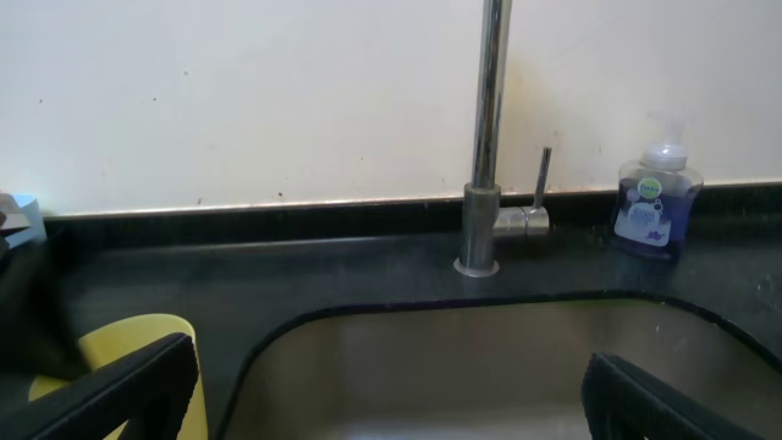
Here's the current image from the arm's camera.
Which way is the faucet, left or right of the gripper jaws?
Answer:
right
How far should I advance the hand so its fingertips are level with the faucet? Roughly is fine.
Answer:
roughly 286 mm
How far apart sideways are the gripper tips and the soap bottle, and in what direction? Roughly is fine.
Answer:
right: 283 mm
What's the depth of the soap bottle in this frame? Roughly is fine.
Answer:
roughly 423 mm
